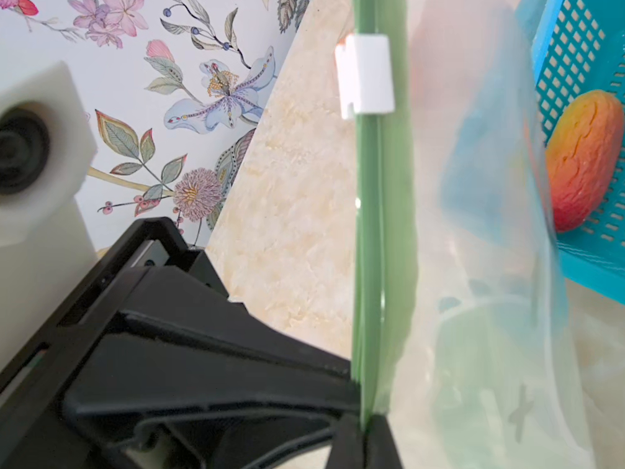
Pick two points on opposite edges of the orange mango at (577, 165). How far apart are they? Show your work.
Physical size: about 11.1 cm
Opposite edges: (560, 232), (598, 90)
Size in pixels = sqrt((598 - 560)^2 + (232 - 90)^2) = 147 px
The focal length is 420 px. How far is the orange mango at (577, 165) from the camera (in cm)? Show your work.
Depth = focal length * physical size / size in pixels = 420 * 11.1 / 147 = 31.7 cm
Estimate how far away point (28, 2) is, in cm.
54.4
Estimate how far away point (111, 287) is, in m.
0.13
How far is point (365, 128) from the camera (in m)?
0.07
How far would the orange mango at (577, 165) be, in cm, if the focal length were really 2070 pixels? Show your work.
Depth = focal length * physical size / size in pixels = 2070 * 11.1 / 147 = 156.3 cm
